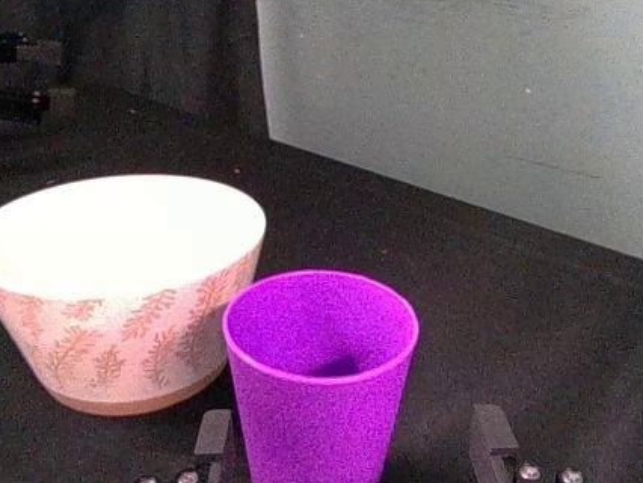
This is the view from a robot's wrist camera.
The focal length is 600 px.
Q1. How far into the scene is the cup seen at <322, 405>, counting from the camera? In centimeters, please. Round it. Just the number.
A1. 18

Q2. Let me know the depth of the surface at <518, 38>. In centimeters, please. Round it. Just the number.
A2. 73

Q3. Distance of the surface at <97, 71> from the lens? In centimeters, please. Round it. Just the number.
A3. 94

Q4. Assess if the surface at <204, 6> is at a larger distance from the camera than the surface at <30, 310>.
A4. Yes

